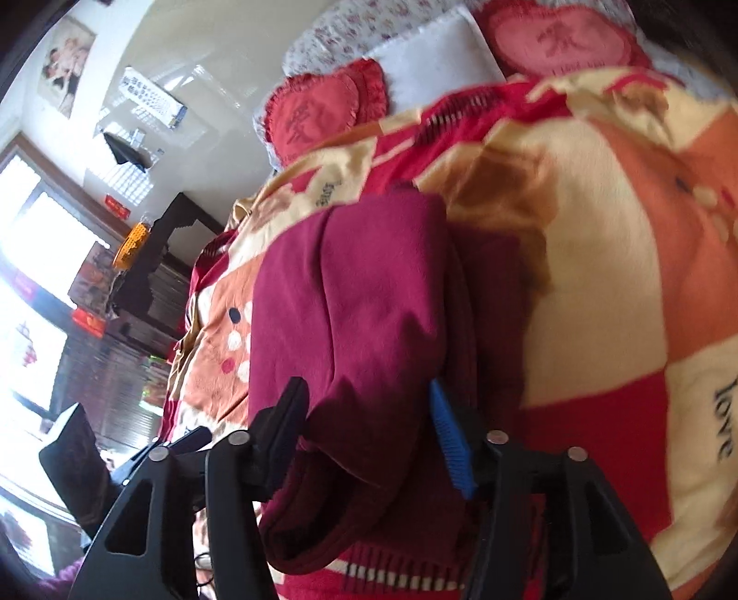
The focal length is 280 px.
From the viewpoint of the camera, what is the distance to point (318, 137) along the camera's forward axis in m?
0.600

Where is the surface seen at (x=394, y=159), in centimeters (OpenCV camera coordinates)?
(3.0, -18.5, 31.4)

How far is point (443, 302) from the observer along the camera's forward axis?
12.5cm

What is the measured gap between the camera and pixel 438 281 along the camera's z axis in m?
0.125

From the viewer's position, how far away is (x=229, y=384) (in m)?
0.356

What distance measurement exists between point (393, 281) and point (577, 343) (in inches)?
4.39

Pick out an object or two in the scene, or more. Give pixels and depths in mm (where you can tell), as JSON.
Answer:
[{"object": "garment", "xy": [369, 296], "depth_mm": 135}, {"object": "dark cabinet", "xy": [152, 273]}]

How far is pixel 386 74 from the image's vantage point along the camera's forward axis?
486 millimetres

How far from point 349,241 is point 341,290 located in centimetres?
2.9

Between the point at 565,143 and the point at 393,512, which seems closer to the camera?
the point at 393,512

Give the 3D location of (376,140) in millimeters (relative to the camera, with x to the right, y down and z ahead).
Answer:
(11, -273, 399)

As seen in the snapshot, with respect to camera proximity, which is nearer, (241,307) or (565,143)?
(565,143)

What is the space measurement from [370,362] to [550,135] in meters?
0.241

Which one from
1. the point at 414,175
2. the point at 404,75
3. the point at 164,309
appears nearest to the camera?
the point at 414,175

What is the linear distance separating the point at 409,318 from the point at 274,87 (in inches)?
39.51

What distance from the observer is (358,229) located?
0.155m

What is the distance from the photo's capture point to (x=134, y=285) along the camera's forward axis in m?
1.111

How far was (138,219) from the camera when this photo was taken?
1.618 m
